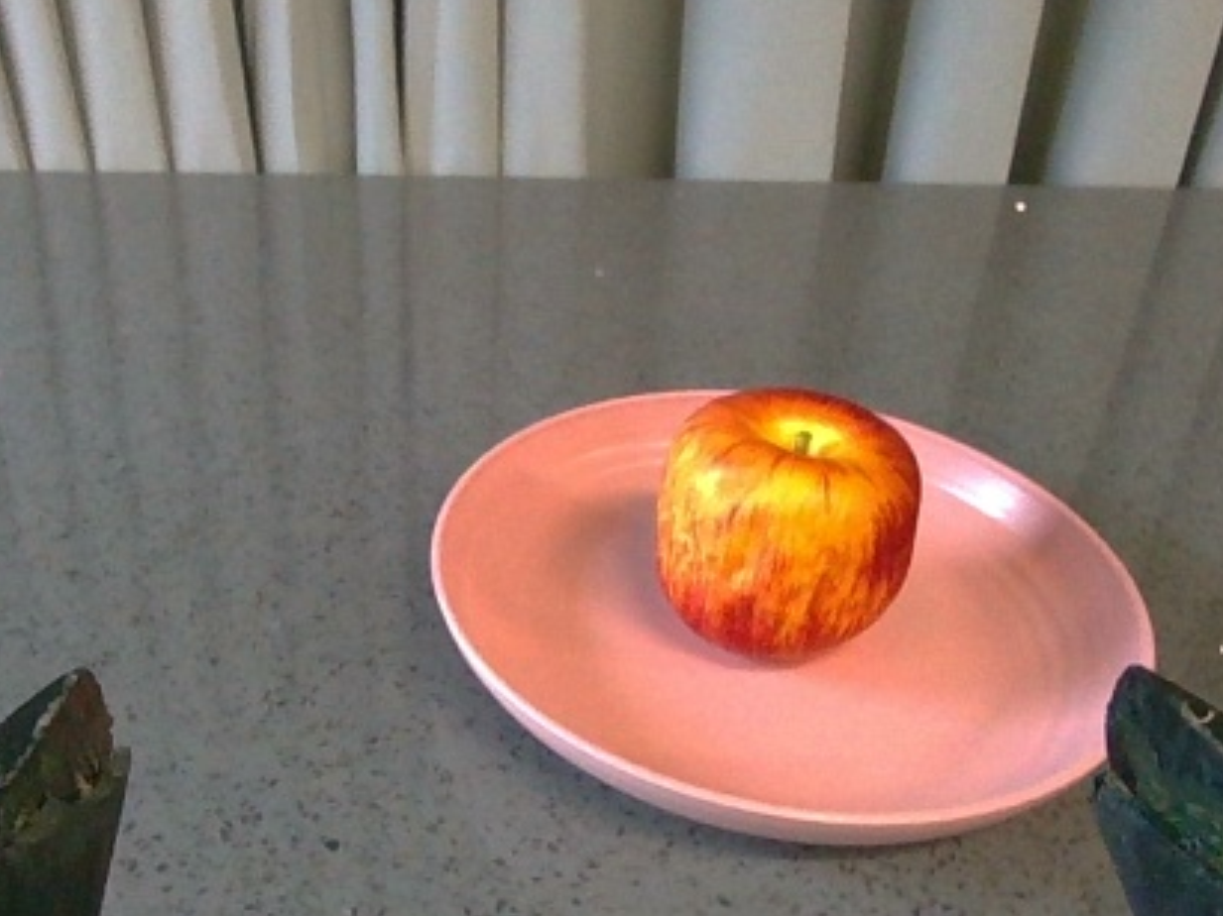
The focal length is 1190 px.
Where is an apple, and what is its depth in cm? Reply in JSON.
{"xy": [787, 521], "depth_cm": 29.1}
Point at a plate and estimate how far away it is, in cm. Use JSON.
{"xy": [560, 596], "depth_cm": 34.9}
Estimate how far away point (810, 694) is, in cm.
31.7
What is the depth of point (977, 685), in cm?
31.7
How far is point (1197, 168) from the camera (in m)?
0.731
